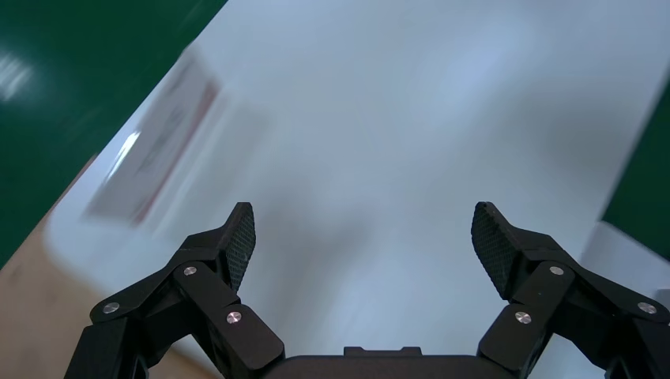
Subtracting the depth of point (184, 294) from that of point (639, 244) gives 33.8 cm.
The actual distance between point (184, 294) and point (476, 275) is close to 38.2 cm.
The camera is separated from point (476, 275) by 41.0 cm.
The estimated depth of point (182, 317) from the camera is 10.3 cm.
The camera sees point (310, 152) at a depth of 41.2 cm.
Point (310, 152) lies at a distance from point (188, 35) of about 21.1 cm.
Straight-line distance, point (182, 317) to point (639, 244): 55.1 cm.
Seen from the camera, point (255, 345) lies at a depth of 7.8 cm.
